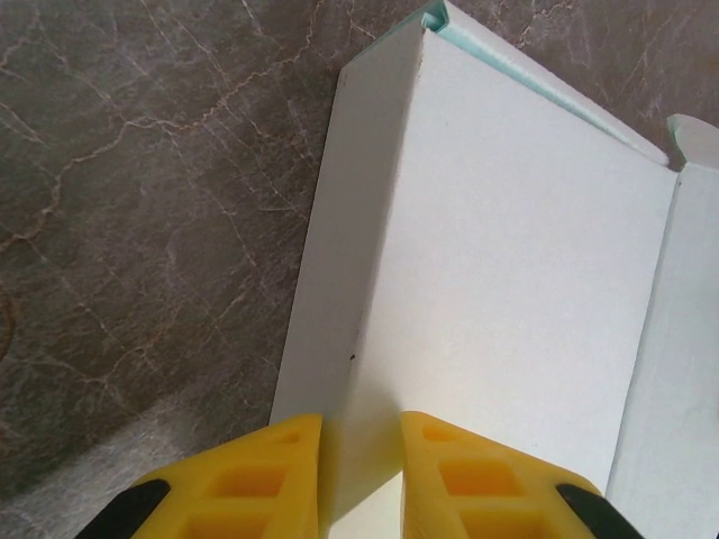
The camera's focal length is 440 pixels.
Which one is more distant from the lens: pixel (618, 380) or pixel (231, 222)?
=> It would be pixel (618, 380).
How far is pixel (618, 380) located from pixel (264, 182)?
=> My estimate is 116 mm.
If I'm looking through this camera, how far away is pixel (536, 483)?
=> It's roughly 63 mm from the lens.
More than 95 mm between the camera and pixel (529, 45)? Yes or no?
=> yes
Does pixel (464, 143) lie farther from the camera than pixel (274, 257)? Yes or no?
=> no
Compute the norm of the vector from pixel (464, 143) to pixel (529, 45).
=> Somewhere around 116 mm.
